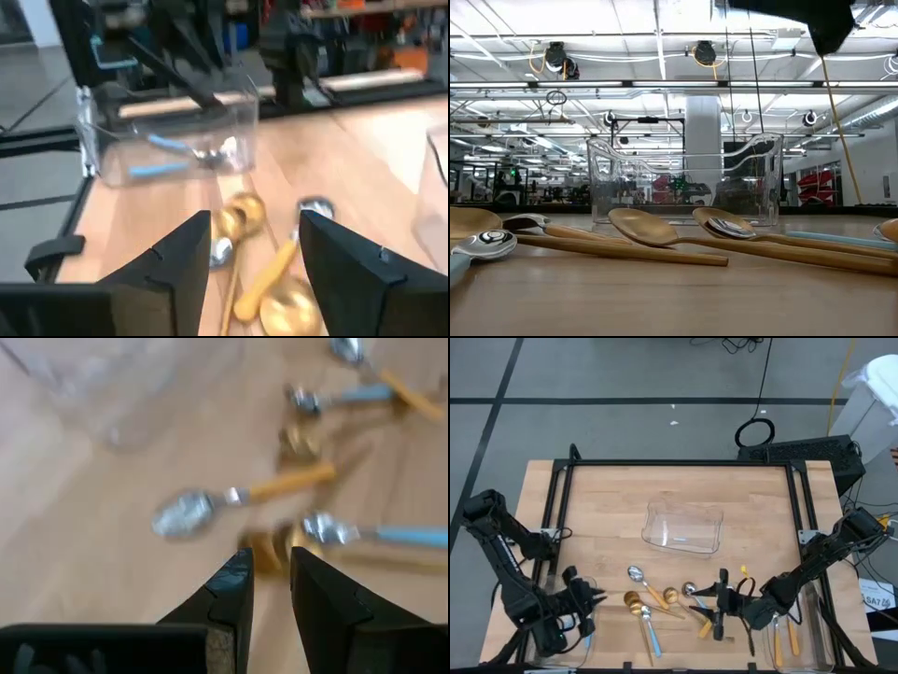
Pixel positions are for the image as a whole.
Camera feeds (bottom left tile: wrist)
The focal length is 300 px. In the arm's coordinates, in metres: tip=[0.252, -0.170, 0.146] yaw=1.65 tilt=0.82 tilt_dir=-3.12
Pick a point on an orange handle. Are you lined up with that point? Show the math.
Orange handle: at (288, 483)
Going straight down, the gripper lands at: (241, 619)
Gap right in the picture ≈ 0.047 m
Gap up in the picture ≈ 0.129 m
Picture right, in the arm's axes = (cos(yaw), sin(yaw)) = (cos(1.65), sin(1.65)) = (-0.079, 0.997)
Picture up, in the arm's axes = (-sin(yaw), cos(yaw)) = (-0.997, -0.079)
Move = gap right × picture right + gap up × picture up = 0.047 × (-0.079, 0.997) + 0.129 × (-0.997, -0.079) = (-0.132, 0.037) m
Goal = tip + move = (0.252, -0.170) + (-0.132, 0.037) = (0.120, -0.133) m
Length of the move = √((-0.132)² + 0.037²) = 0.137 m
Lined up (within 0.02 m)? 0.137 ≥ 0.02, so no
